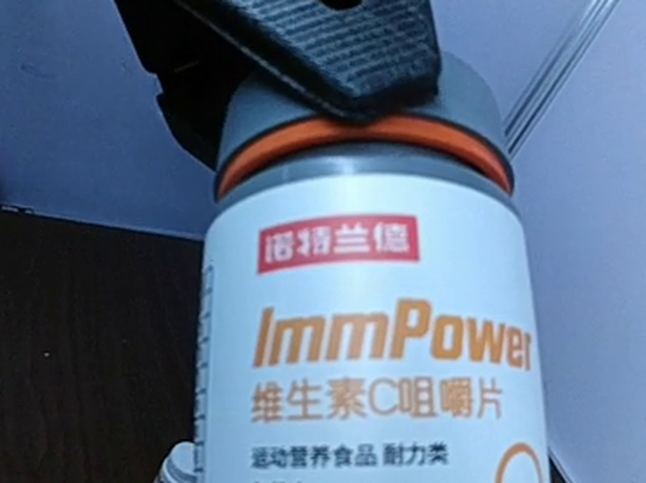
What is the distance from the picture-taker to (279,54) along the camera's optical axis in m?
0.08

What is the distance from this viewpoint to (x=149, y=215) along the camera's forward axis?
2.466 ft

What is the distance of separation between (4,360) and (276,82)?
47.2 centimetres

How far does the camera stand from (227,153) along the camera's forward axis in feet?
0.29

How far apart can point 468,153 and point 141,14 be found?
0.297 ft

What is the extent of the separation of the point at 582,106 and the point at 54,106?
2.321 feet

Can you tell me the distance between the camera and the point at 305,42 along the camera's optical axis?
0.08 metres

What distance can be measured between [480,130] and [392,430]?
0.152 feet

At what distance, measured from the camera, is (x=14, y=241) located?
570 millimetres

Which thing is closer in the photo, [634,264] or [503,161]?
[503,161]

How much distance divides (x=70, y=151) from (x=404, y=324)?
2.210 ft

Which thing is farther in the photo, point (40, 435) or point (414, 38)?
point (40, 435)

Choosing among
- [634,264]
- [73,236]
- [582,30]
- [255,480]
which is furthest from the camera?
[582,30]

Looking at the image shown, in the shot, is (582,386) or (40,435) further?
(582,386)

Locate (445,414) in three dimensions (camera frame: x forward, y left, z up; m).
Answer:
(0.062, -0.014, -0.019)

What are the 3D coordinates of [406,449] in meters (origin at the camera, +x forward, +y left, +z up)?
(0.060, -0.009, -0.022)

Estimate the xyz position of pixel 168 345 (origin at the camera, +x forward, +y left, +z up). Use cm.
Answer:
(56.9, 15.5, -10.3)

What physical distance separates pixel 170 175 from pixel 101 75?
16.6 cm

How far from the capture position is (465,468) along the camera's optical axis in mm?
60

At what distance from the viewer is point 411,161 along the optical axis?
0.245 ft

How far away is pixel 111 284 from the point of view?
595 mm

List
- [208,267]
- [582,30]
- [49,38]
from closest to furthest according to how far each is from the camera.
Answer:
1. [208,267]
2. [49,38]
3. [582,30]

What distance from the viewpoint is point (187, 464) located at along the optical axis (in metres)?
0.40
